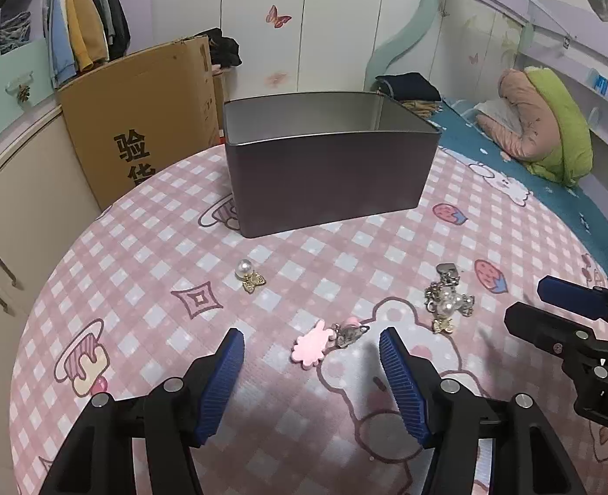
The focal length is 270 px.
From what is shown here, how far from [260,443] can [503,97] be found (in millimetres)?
1755

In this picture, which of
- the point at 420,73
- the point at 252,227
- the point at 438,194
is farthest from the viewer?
the point at 420,73

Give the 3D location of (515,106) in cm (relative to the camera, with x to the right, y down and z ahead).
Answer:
(109.3, -77.0, 94.7)

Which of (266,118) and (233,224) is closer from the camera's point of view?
(233,224)

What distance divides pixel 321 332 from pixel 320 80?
1.499 m

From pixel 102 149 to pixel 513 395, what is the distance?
38.86 inches

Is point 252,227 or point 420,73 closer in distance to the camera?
point 252,227

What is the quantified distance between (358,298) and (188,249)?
115 mm

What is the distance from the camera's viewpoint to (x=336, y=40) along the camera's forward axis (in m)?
1.106

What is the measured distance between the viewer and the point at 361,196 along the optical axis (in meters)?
0.180

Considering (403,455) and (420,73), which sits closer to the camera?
(403,455)

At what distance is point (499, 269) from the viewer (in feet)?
0.537

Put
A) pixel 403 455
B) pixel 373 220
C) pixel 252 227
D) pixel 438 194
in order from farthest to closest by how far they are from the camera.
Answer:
pixel 438 194 → pixel 373 220 → pixel 252 227 → pixel 403 455

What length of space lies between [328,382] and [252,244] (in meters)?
0.099

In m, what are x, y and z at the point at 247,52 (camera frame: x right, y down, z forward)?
(-0.295, -0.990, 1.084)

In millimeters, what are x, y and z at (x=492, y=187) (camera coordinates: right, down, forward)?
(208, -71, 243)

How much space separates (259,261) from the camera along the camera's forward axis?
0.544ft

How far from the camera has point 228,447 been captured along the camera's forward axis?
0.303ft

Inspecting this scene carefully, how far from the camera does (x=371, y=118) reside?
0.233m

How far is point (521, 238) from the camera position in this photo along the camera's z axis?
0.618 ft

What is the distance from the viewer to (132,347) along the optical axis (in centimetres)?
12.2

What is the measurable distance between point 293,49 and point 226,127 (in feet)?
4.458

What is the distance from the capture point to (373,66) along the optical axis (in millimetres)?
1213
